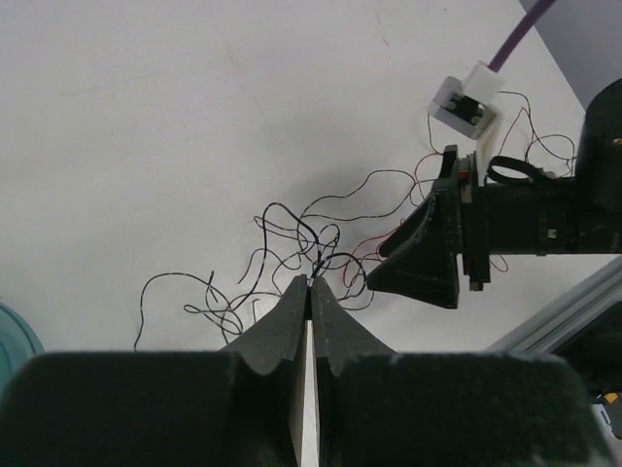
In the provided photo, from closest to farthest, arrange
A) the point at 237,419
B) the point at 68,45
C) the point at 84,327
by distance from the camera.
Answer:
the point at 237,419
the point at 84,327
the point at 68,45

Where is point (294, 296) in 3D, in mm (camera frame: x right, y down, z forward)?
(-2, 17, 117)

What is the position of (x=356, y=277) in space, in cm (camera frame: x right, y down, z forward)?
(6.0, 4.0, 41.9)

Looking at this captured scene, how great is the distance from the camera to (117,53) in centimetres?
41.8

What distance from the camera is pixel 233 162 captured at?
0.42 metres

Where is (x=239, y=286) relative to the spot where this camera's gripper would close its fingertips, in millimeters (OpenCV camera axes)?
(-62, 28, 238)

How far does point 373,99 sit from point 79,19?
0.35m

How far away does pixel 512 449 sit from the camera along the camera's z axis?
1.08 inches

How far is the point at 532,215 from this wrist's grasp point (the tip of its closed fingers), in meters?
0.19

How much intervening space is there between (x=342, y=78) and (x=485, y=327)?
35.7 centimetres

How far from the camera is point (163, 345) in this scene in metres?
0.36

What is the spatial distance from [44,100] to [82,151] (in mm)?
66

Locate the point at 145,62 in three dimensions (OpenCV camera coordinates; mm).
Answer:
(-174, -200, 424)

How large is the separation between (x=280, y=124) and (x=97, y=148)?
19.6 cm

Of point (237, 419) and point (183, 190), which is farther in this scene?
point (183, 190)

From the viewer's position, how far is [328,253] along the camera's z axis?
0.42 m

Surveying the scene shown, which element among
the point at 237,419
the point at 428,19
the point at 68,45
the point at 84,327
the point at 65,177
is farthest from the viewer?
the point at 428,19

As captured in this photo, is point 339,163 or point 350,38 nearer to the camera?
point 339,163

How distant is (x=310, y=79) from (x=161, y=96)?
0.18 meters

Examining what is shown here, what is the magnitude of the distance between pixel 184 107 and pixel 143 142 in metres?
0.06

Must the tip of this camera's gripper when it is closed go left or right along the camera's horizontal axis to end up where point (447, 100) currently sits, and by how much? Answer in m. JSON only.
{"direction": "right", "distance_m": 0.096}

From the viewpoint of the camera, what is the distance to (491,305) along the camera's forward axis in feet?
1.50

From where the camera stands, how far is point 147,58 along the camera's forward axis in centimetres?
42.6

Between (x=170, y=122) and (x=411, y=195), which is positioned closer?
(x=170, y=122)

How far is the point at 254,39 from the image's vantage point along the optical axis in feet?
1.53

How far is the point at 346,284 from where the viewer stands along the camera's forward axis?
16.33 inches

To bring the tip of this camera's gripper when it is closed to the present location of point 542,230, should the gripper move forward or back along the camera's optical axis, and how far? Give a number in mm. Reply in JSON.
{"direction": "forward", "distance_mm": 100}
